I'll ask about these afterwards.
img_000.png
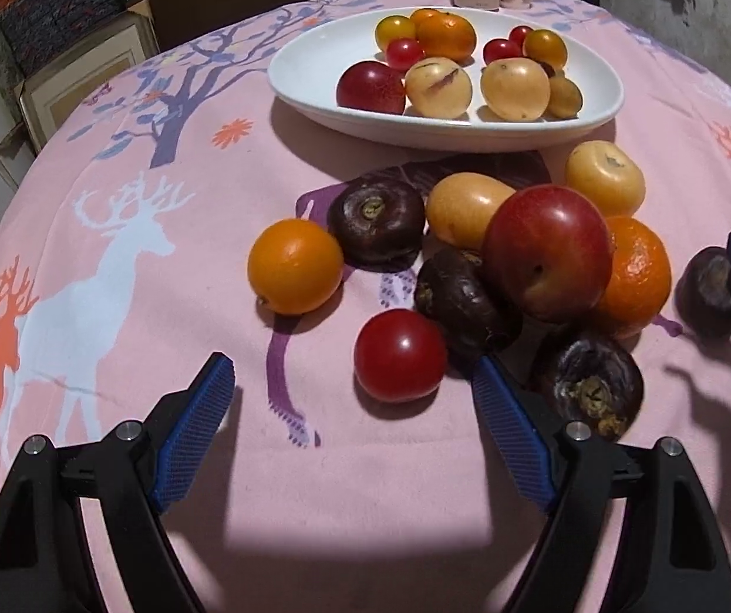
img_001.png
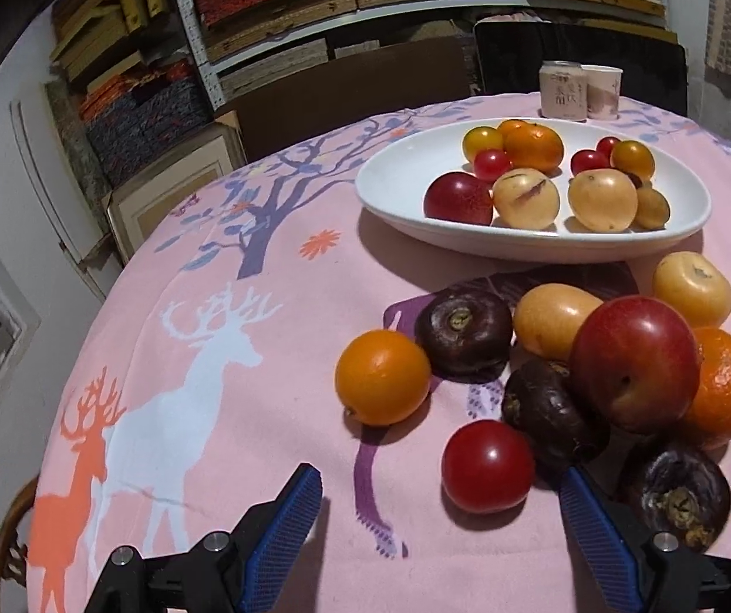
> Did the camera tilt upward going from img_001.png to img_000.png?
no
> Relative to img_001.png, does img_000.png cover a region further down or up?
down
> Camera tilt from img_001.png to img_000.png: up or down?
down
